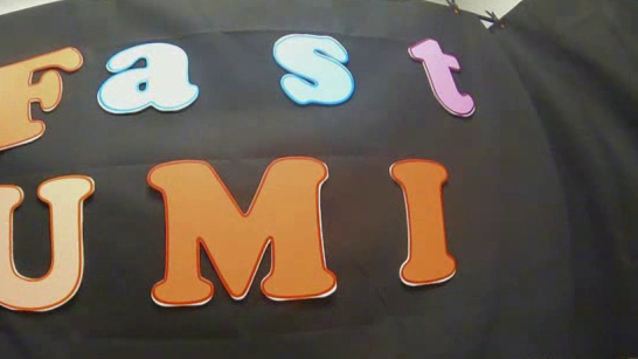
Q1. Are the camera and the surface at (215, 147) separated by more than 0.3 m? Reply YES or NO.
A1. YES

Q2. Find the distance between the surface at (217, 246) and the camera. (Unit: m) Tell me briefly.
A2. I'd estimate 0.602 m.

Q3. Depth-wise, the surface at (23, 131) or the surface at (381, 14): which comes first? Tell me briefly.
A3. The surface at (23, 131) is the nearer one.

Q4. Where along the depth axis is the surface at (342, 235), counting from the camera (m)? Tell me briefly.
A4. The camera is 0.676 m from the surface at (342, 235).

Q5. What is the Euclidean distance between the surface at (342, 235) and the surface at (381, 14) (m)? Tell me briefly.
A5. Approximately 0.766 m.

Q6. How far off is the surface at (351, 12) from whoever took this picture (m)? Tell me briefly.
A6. Its depth is about 0.981 m.

